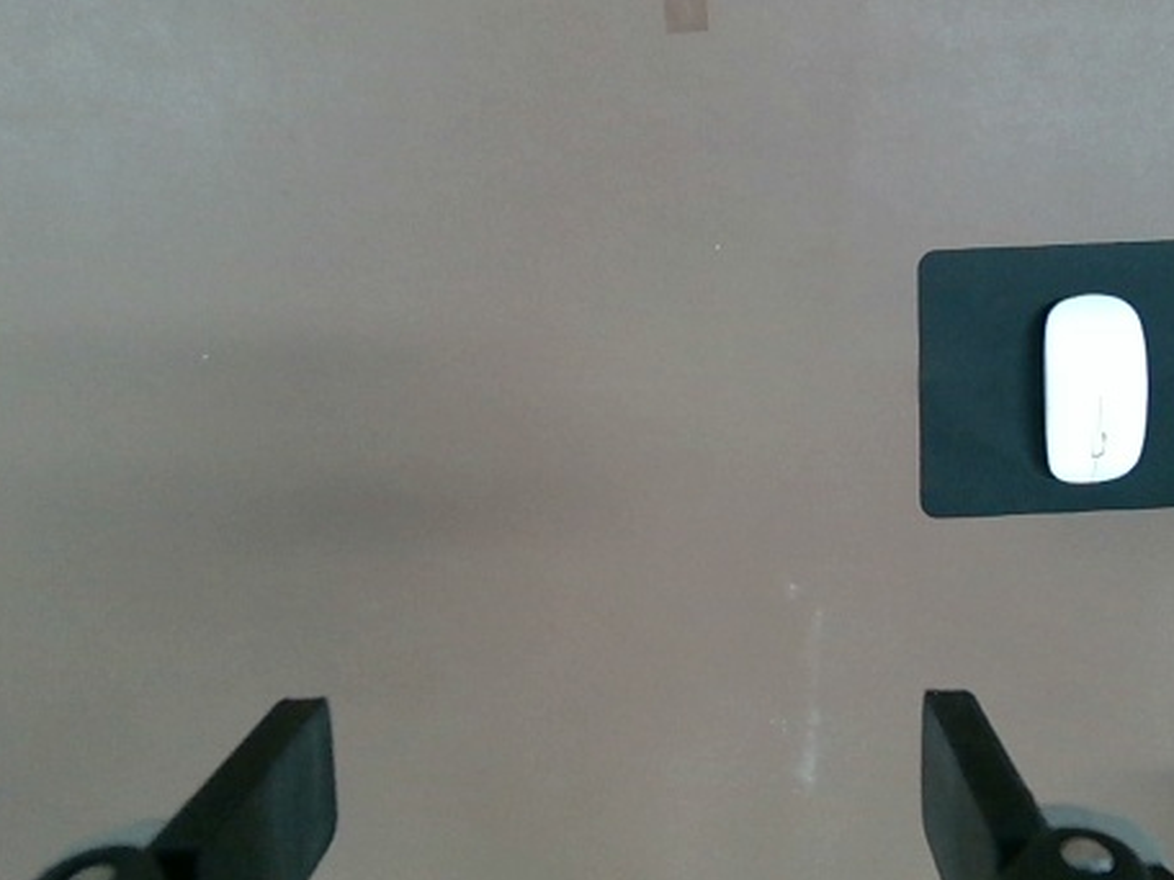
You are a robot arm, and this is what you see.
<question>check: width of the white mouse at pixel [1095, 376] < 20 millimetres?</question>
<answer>No</answer>
